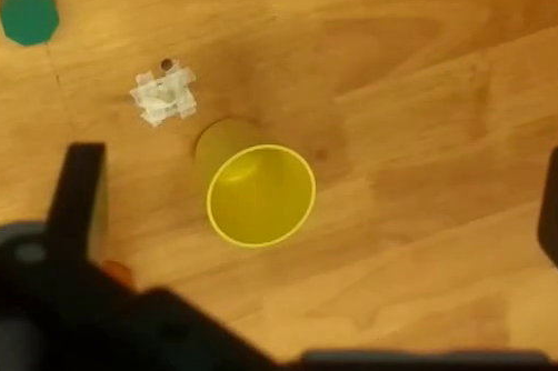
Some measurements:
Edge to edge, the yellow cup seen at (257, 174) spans 91mm.
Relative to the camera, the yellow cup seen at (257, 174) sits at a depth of 637mm.
